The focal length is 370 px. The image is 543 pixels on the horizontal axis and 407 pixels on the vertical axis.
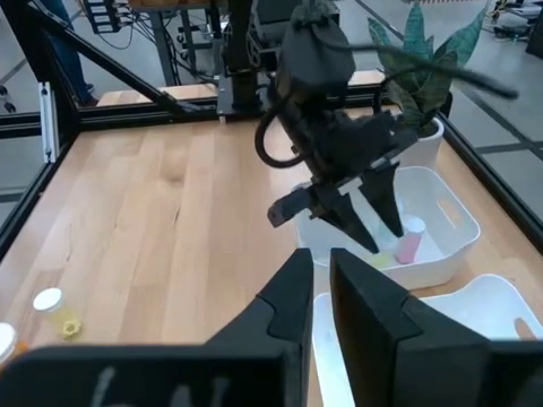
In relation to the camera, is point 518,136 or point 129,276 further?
point 518,136

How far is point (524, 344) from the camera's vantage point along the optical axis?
0.115ft

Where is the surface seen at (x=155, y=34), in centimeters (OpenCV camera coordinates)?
(-58.7, -86.0, 187.8)

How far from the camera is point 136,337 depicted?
405 mm

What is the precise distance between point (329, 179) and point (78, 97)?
0.68 m

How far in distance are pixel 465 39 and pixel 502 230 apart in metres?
0.27

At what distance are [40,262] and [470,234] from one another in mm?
541

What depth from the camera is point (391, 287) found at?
0.08 metres

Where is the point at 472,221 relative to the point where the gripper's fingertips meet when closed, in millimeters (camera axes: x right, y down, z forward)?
(207, 2, 287)

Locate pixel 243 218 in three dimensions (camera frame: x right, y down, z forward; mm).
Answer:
(-40, 22, 538)

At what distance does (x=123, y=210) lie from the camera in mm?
569

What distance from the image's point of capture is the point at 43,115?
2.260ft

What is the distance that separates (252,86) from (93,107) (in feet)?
1.16

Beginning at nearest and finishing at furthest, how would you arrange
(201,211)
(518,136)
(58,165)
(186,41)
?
(201,211) → (58,165) → (518,136) → (186,41)

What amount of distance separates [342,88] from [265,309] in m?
0.28

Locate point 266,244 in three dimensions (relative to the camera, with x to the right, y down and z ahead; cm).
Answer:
(-0.6, 5.5, 49.6)

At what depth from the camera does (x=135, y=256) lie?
0.50 metres

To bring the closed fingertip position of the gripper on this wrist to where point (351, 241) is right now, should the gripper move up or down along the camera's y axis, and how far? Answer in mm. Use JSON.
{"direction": "down", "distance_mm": 33}

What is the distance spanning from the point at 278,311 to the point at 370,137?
29.0 centimetres

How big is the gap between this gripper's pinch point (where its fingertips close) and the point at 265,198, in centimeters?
46.4

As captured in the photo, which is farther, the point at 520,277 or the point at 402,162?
the point at 402,162

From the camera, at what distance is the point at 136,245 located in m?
0.51

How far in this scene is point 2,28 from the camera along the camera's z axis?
4078 millimetres

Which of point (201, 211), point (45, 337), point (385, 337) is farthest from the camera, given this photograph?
point (201, 211)

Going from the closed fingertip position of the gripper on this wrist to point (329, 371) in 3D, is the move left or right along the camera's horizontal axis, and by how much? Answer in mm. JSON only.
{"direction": "right", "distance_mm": 42}

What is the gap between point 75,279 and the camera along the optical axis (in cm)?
47.4

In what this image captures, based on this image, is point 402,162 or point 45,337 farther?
point 402,162
